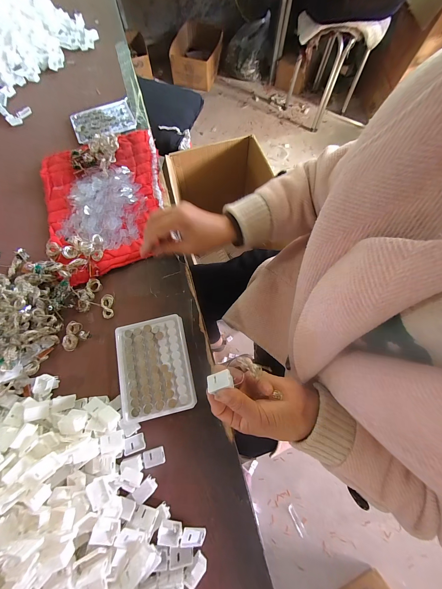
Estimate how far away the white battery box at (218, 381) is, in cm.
23.9
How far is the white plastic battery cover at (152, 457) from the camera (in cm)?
29.5
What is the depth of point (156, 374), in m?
0.304
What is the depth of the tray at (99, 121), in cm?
49.3
